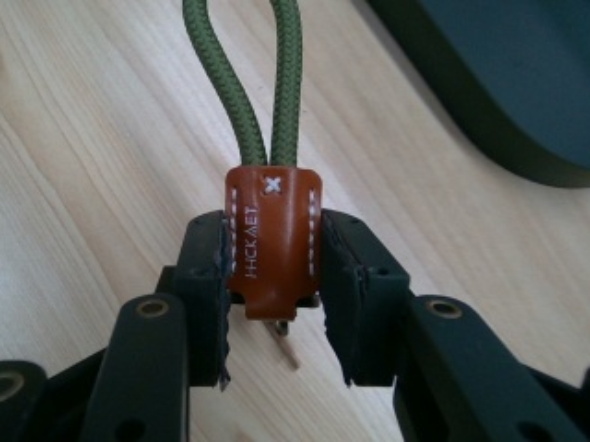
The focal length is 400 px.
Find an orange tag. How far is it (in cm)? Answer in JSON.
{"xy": [273, 192], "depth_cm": 9.2}
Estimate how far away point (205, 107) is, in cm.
20.5
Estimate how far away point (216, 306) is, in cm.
7.5
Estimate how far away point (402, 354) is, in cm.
7.3
